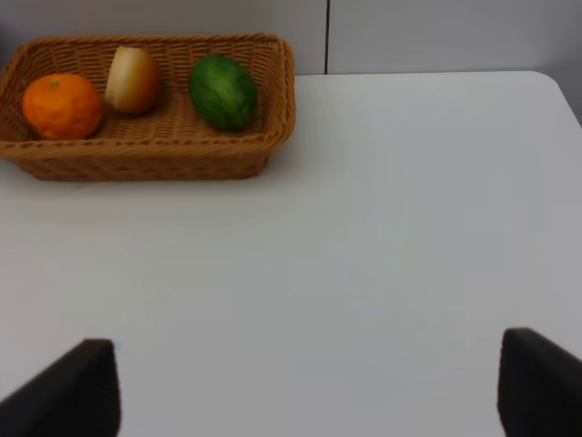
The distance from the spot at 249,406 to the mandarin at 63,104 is 34.3 centimetres.
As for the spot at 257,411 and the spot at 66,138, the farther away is the spot at 66,138.
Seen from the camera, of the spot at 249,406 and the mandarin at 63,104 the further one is the mandarin at 63,104.
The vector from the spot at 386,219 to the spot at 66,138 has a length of 32.7 centimetres.
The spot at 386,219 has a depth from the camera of 51.2 centimetres.
